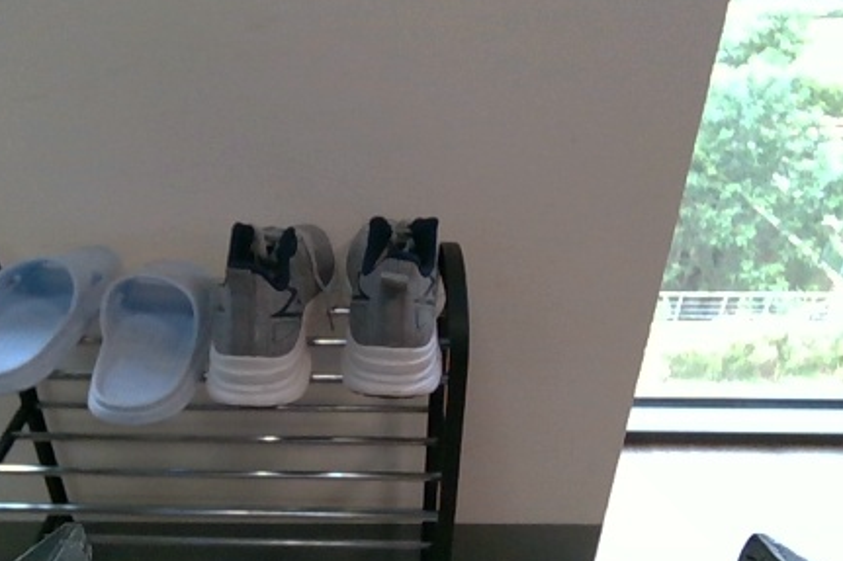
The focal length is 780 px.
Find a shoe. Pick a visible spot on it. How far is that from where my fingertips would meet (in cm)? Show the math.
Where the fingertips would meet: at (411, 553), depth ≈ 10.0 cm
Shoe: at (278, 272), depth ≈ 60.5 cm
Ahead = object depth - fingertip depth = 60.5 - 10.0 = 50.5 cm
Right of the fingertips ≈ -6.4 cm
Down from the fingertips ≈ -10.5 cm
Total distance = √(ahead² + right² + down²) = √(50.5² + (-6.4)² + (-10.5)²) = 52.0 cm
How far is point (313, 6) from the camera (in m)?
0.63
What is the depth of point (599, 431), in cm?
89.5
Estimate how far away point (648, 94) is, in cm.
66.5
